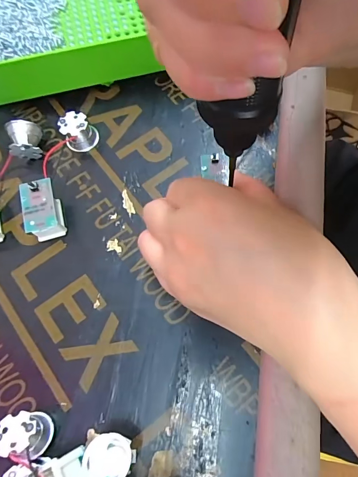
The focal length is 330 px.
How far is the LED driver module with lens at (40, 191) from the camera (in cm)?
21.8
